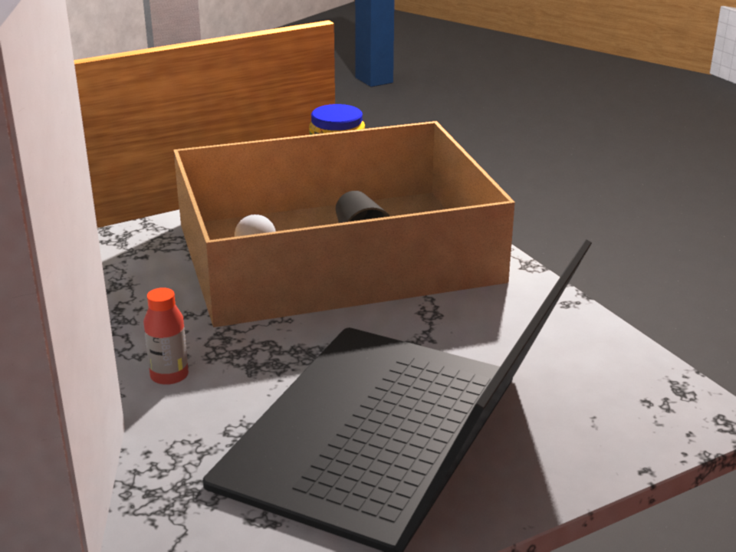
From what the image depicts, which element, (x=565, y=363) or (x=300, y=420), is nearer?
(x=300, y=420)

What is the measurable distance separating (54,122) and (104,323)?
0.26 meters

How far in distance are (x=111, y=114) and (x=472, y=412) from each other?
42.48 inches

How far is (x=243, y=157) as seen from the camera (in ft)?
5.10

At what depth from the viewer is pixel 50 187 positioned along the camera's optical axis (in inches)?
33.19

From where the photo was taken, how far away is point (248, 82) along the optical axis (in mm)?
1841

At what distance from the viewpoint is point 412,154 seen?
1.63m

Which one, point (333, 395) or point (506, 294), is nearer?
point (333, 395)

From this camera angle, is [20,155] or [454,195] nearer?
[20,155]

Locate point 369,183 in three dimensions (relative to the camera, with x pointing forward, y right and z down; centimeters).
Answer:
(163.5, 0.2, -14.2)

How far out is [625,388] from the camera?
1219mm

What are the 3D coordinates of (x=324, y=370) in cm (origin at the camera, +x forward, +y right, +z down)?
(122.8, -5.0, 10.9)

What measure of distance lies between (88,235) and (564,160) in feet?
8.88

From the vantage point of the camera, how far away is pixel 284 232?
1297mm

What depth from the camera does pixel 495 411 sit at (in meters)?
1.18

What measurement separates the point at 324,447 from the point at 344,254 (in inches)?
12.18

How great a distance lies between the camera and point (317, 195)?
1619mm
